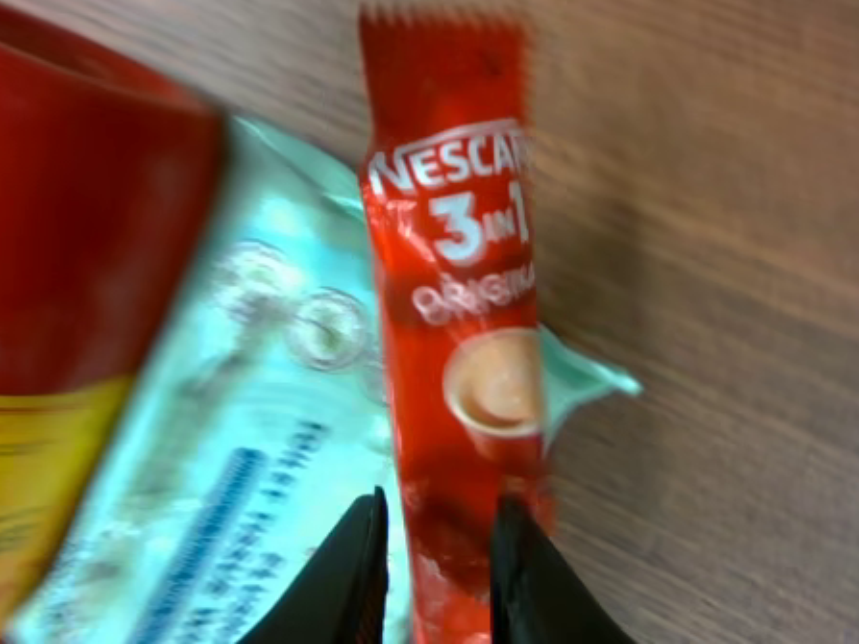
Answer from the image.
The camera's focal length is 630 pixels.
TCP correction for the red packet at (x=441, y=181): 0 millimetres right, 48 millimetres up
the red packet forward offset from the jaw tips along the approach axis: 19 millimetres
